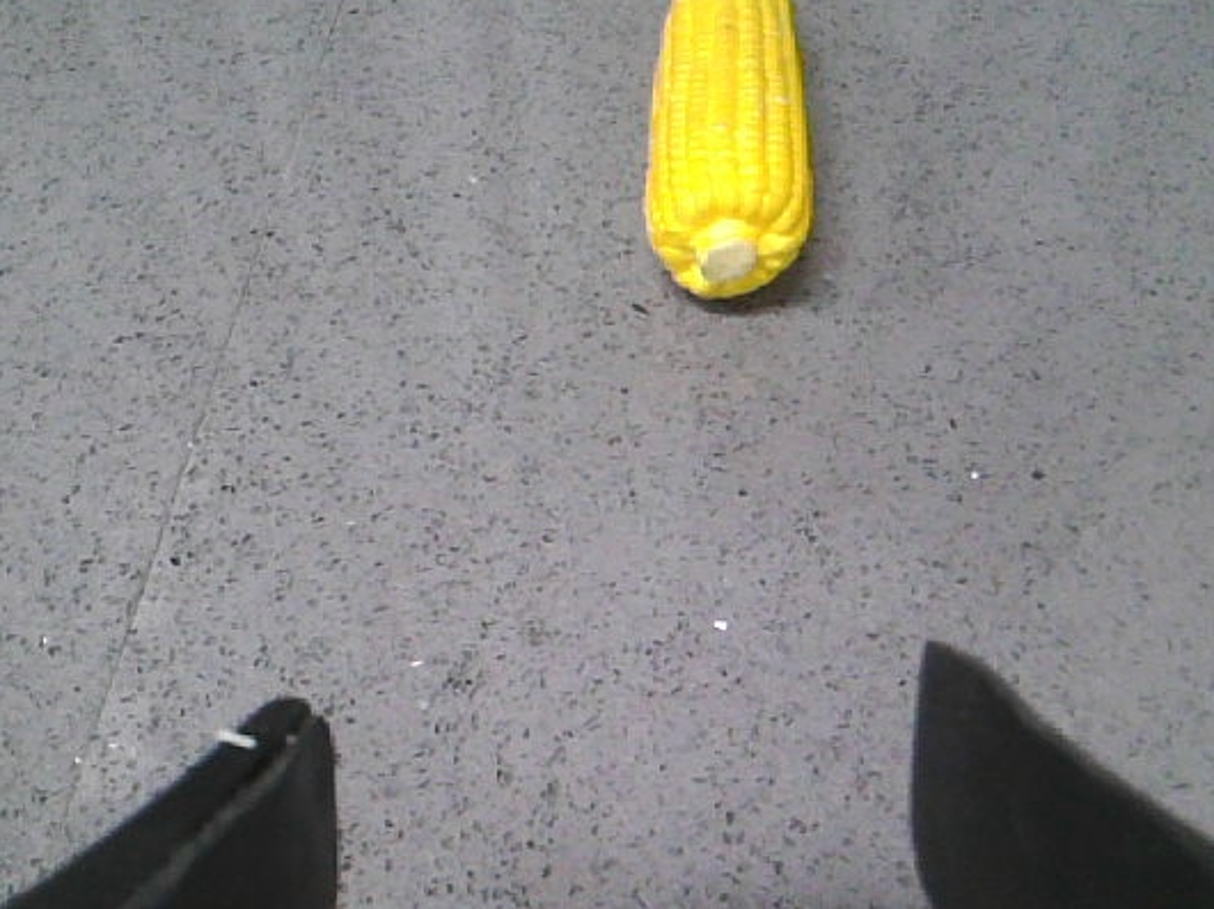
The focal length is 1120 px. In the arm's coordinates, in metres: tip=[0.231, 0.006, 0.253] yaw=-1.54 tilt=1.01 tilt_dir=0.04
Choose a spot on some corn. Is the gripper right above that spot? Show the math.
Corn: pixel (731, 191)
Going straight down, the gripper lands: below the picture
Offset right in the picture ≈ 0.030 m
Offset up in the picture ≈ 0.207 m
Picture right, in the arm's axes = (cos(yaw), sin(yaw)) = (cos(-1.54), sin(-1.54)) = (0.031, -1.000)
Picture up, in the arm's axes = (-sin(yaw), cos(yaw)) = (1.000, 0.031)
Move = offset right × picture right + offset up × picture up = 0.030 × (0.031, -1.000) + 0.207 × (1.000, 0.031) = (0.208, -0.024) m
Goal = tip + move = (0.231, 0.006) + (0.208, -0.024) = (0.439, -0.018) m
Distance to move = √(0.208² + (-0.024)²) = 0.209 m
Lined up (within 0.02 m)? 0.209 ≥ 0.02, so no
